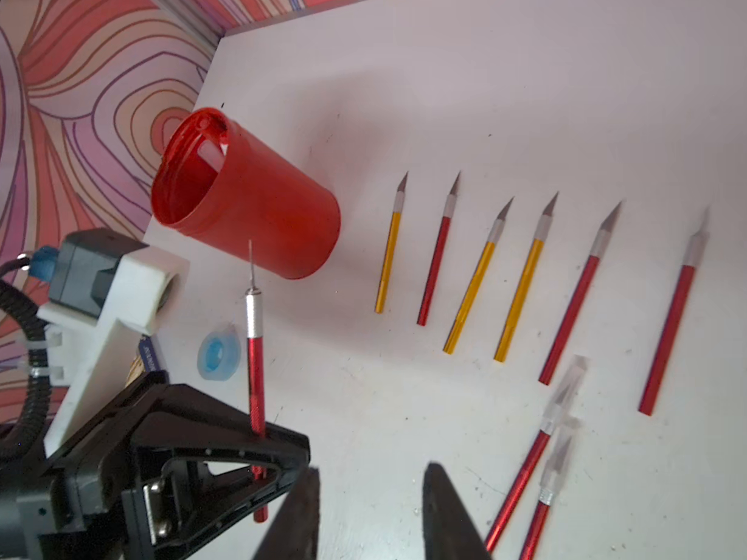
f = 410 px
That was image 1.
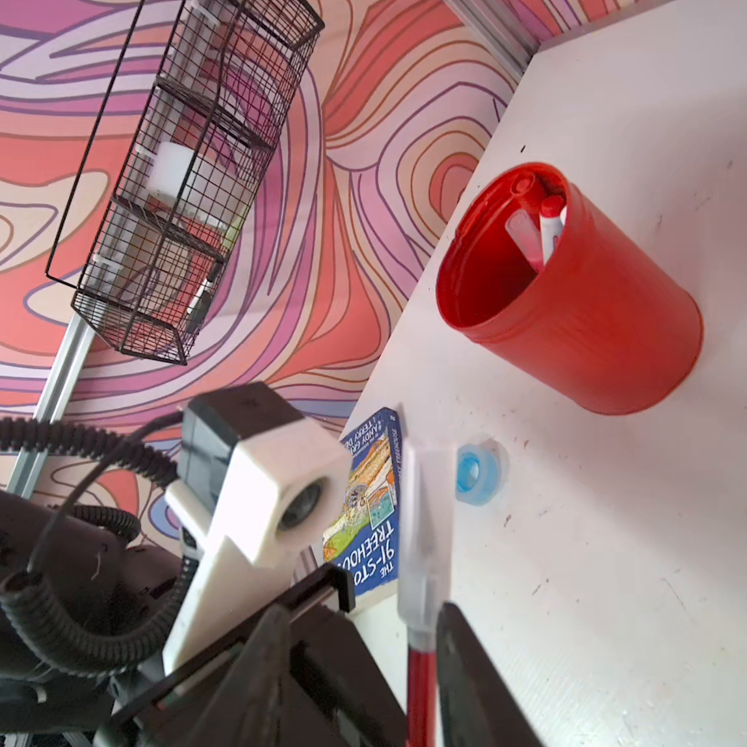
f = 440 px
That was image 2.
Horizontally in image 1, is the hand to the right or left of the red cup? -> right
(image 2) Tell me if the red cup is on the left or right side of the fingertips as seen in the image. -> right
